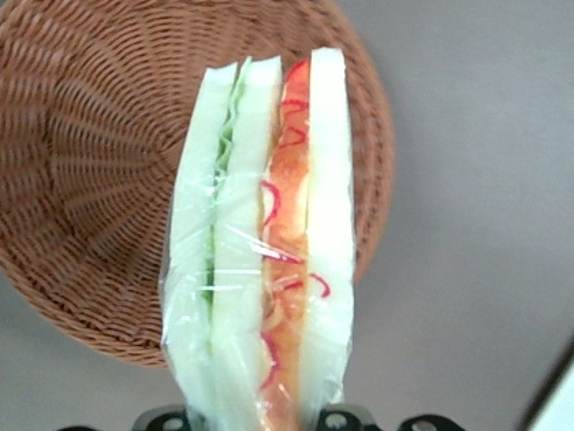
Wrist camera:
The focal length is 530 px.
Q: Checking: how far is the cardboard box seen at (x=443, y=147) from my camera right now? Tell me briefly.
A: I don't see any cardboard box in this image.
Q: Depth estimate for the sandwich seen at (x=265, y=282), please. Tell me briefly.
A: Looks like 13.2 centimeters.
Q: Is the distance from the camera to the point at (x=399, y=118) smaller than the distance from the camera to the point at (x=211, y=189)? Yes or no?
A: No
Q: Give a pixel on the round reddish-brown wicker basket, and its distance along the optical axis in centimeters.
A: (x=75, y=144), 40.4 centimeters
